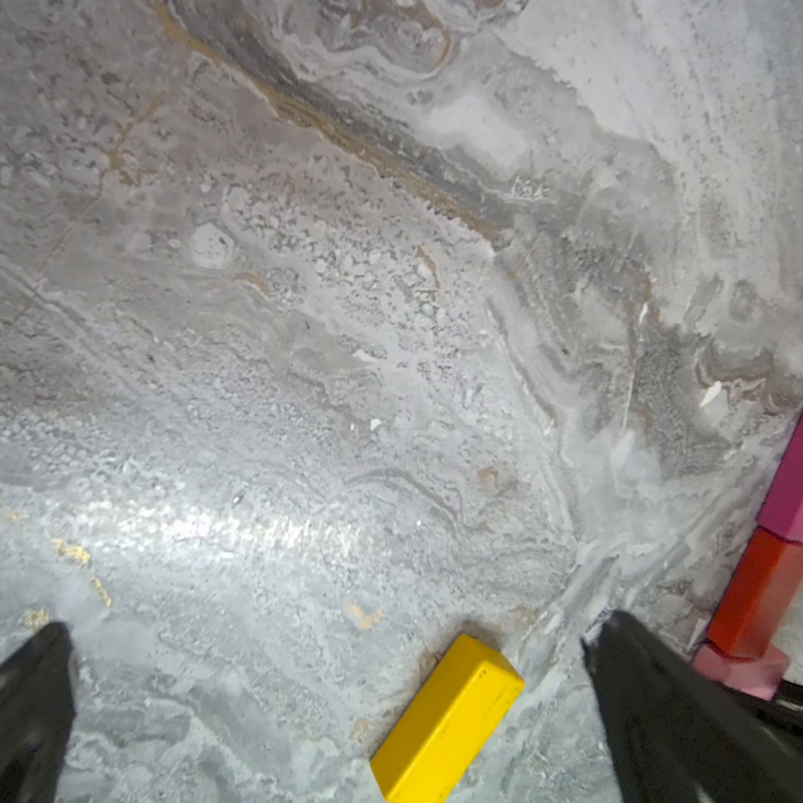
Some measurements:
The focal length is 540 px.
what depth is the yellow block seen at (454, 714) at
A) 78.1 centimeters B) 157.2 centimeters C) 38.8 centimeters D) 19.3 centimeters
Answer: D)
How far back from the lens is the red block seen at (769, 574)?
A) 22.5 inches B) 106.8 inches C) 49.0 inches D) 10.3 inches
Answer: D)
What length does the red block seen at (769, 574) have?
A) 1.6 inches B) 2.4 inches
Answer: B)
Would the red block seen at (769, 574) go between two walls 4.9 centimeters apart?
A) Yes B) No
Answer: A)
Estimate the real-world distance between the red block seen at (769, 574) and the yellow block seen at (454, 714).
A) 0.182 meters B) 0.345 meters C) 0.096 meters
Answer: A)
